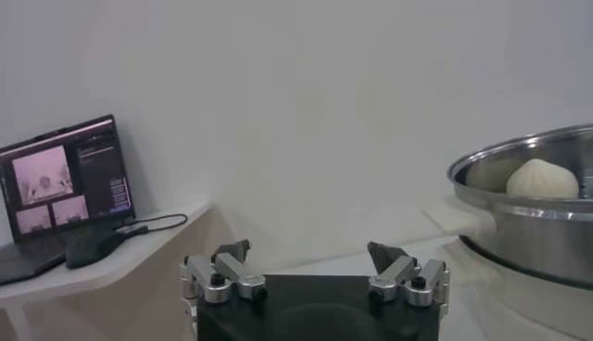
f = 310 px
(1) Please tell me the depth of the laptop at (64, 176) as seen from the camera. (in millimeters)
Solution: 711 millimeters
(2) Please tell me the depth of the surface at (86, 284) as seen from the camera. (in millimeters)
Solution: 390 millimeters
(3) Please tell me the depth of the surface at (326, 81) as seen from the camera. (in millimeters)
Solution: 651 millimeters
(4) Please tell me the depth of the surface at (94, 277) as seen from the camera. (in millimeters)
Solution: 391 millimeters
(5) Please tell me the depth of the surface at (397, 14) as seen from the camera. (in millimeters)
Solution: 616 millimeters
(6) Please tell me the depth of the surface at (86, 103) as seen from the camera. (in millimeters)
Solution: 728 millimeters
